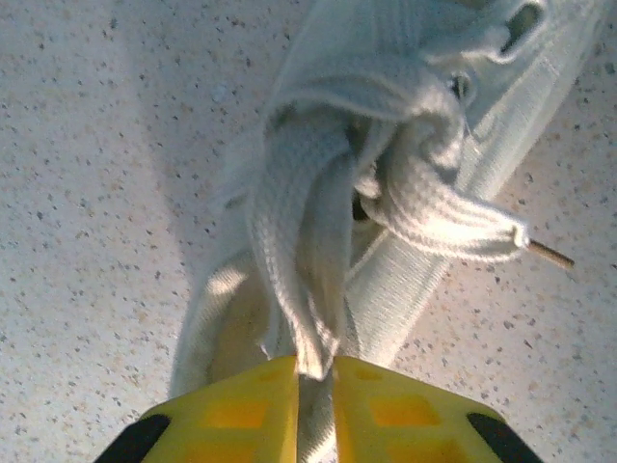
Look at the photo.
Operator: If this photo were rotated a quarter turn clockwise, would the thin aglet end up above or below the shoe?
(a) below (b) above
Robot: (a) below
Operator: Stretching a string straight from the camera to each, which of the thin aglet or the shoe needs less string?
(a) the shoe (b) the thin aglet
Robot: (a) the shoe
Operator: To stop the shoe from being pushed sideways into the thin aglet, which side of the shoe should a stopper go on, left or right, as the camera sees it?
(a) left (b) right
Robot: (b) right
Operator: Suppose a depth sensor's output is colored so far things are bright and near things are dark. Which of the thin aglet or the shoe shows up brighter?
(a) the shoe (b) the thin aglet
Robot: (b) the thin aglet
